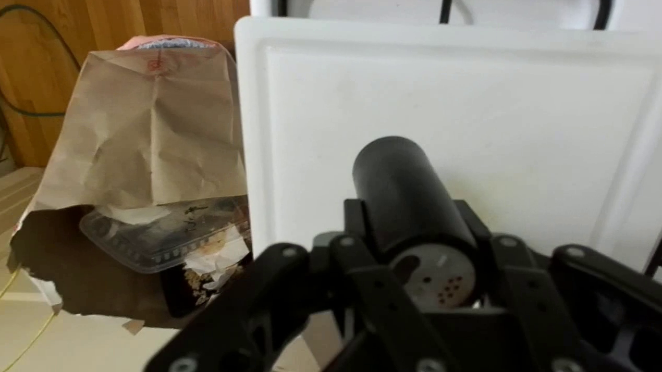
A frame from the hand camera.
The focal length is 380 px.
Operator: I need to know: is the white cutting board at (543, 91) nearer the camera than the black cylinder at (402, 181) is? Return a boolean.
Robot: false
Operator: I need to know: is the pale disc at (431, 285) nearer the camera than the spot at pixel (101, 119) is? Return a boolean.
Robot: true
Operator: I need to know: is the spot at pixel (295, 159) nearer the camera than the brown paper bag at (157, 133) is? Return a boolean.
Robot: true
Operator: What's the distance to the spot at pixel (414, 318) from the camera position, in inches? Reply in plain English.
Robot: From the viewpoint of this photo, the spot at pixel (414, 318) is 3.3 in away.
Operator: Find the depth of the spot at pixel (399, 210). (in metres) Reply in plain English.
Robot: From the lens, the spot at pixel (399, 210) is about 0.136 m away.
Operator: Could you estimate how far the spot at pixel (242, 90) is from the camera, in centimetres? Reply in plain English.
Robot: The depth of the spot at pixel (242, 90) is 26.4 cm.
